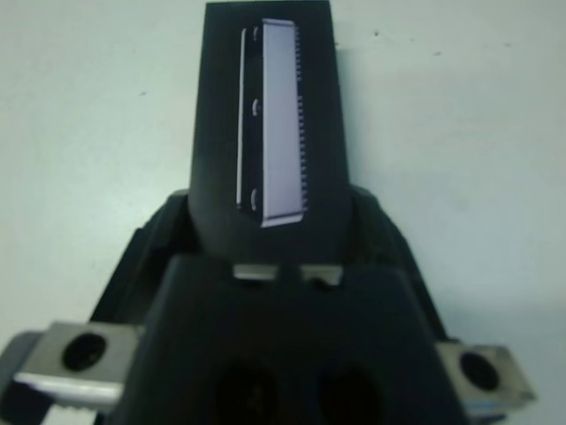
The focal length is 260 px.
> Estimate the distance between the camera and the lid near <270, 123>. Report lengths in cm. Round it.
Somewhere near 10 centimeters.
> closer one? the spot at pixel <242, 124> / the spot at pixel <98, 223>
the spot at pixel <242, 124>
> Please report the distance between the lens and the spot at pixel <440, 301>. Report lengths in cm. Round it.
Approximately 10 centimeters.
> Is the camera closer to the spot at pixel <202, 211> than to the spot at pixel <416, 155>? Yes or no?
Yes
